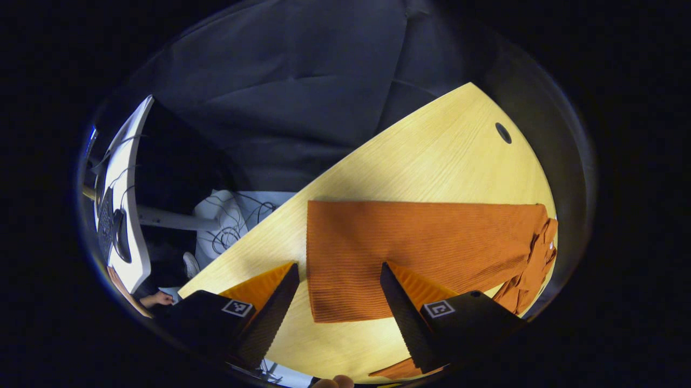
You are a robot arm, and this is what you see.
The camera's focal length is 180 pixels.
the point at (218, 235) distance to camera: 77 centimeters
the point at (243, 272) camera depth: 14 centimeters
estimated depth of the yellow wooden bench at (427, 162): 17 centimeters
